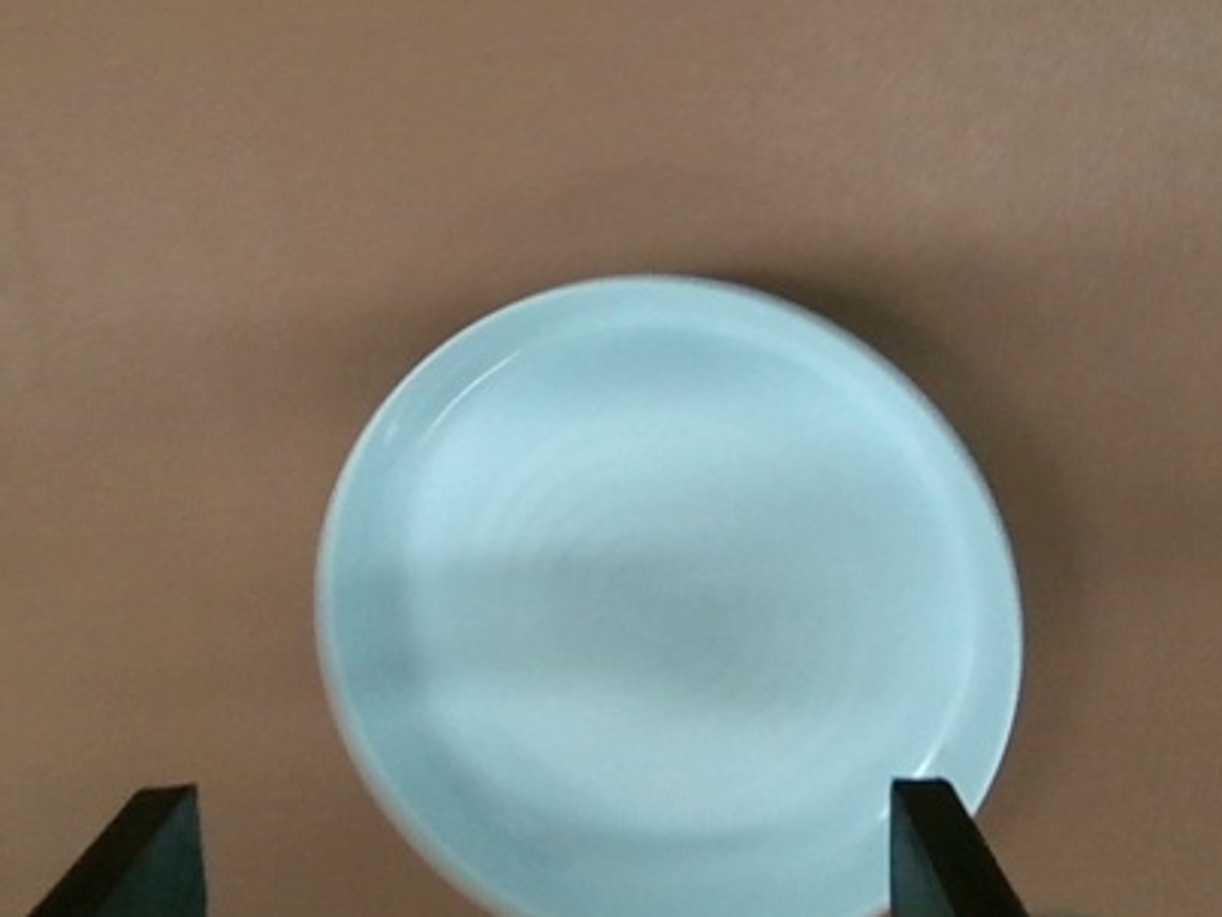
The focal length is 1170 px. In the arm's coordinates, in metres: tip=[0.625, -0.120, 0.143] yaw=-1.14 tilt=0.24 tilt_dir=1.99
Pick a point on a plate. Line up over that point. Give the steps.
Plate: at (671, 586)
Where the gripper would land: (717, 534)
Gap right in the image ≈ -0.014 m
Gap up in the image ≈ -0.016 m
Image right, in the arm's axes = (cos(yaw), sin(yaw)) = (cos(-1.14), sin(-1.14)) = (0.418, -0.909)
Image up, in the arm's axes = (-sin(yaw), cos(yaw)) = (0.909, 0.418)
Move = gap right × image right + gap up × image up = -0.014 × (0.418, -0.909) + (-0.016) × (0.909, 0.418) = (-0.020, 0.006) m
New position = tip + move = (0.625, -0.120) + (-0.020, 0.006) = (0.605, -0.114) m
Length of the move = √((-0.020)² + 0.006²) = 0.021 m
Lined up to begin with (within 0.02 m)? 0.021 ≥ 0.02, so no
